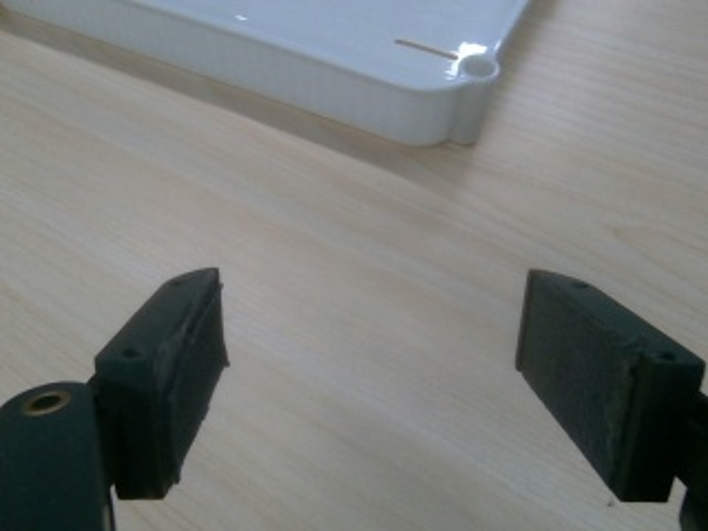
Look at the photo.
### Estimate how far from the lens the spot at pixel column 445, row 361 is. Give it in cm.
17.3 centimetres

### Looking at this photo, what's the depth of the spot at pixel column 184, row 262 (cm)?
20.0 centimetres

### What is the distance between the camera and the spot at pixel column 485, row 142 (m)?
0.221 metres

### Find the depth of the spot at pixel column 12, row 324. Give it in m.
0.191 metres

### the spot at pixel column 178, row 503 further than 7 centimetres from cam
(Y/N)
Y

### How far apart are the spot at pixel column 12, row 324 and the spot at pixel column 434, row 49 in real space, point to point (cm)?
23.8 centimetres

